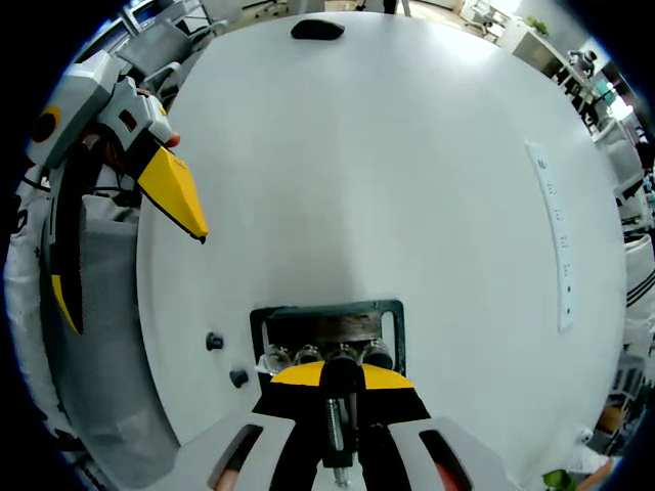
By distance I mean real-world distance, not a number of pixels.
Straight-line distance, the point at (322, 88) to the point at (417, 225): 208 mm.
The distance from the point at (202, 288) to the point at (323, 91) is 268 mm.
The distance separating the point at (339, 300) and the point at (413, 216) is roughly 105 mm.
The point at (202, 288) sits 188 mm from the camera.
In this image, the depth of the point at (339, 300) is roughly 188 mm.
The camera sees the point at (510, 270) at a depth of 190 mm.
